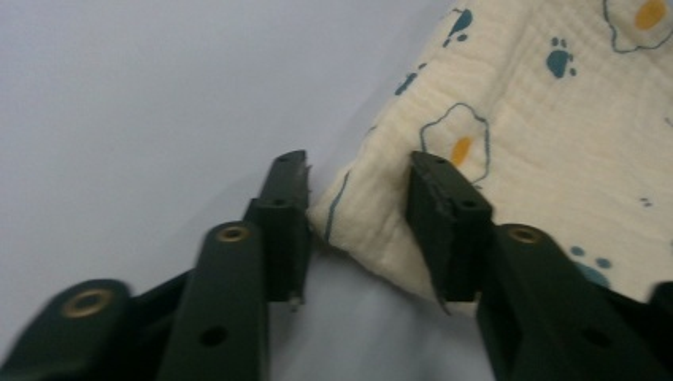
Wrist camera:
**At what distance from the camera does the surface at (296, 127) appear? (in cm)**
About 12.7 cm

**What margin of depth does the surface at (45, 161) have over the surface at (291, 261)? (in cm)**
About 3.0 cm

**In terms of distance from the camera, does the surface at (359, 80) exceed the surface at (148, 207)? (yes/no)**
Yes

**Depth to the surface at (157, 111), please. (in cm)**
About 12.1 cm

